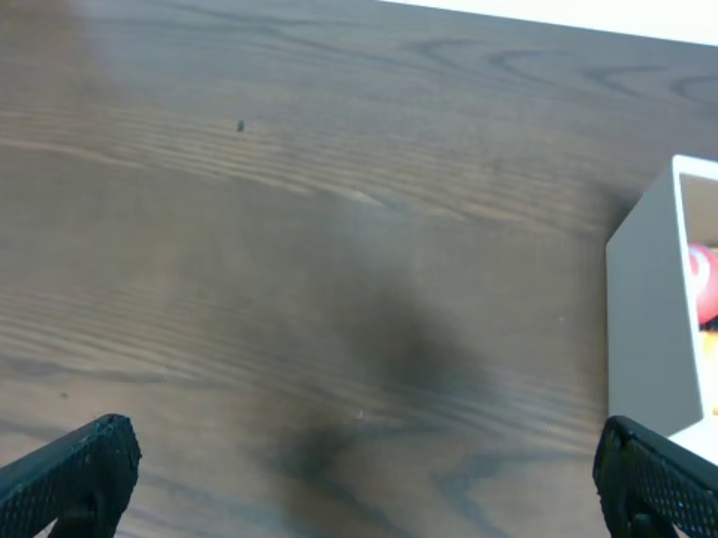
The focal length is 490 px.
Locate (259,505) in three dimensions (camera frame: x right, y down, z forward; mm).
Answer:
(-59, 140, 286)

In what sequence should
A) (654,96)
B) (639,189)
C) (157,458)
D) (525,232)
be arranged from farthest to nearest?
(654,96)
(639,189)
(525,232)
(157,458)

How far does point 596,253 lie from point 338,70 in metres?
0.323

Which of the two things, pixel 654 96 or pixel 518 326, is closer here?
pixel 518 326

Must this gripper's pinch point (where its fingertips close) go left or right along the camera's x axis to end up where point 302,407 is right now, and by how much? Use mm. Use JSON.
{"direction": "left", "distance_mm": 36}

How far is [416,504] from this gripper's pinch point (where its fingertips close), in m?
0.226

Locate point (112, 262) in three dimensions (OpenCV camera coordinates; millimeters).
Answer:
(-192, -5, 378)

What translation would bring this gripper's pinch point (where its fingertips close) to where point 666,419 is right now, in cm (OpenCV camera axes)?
(16.3, 4.5, 15.8)

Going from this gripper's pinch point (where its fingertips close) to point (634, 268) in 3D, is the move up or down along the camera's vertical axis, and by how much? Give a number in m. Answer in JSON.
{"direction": "up", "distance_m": 0.034}

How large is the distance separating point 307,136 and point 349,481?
1.021 ft

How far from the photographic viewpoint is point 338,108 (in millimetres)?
492

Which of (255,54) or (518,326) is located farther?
(255,54)

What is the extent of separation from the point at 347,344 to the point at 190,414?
0.374 ft

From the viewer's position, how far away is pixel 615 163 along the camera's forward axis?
0.460m

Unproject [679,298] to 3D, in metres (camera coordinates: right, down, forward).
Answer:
(0.179, 0.016, 0.269)

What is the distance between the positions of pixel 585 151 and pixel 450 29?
9.16 inches

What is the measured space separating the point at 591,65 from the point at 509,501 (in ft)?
1.584

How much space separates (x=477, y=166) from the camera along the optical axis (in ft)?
1.480

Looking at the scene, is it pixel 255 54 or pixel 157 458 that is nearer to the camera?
pixel 157 458

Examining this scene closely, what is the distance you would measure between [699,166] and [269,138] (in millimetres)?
346

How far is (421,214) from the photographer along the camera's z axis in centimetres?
41.6

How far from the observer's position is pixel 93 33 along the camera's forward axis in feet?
1.814

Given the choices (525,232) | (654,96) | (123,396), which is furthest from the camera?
(654,96)

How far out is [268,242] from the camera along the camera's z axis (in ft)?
1.291

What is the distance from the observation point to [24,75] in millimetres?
506

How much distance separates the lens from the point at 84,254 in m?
0.380

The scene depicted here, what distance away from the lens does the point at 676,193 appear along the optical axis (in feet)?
0.990
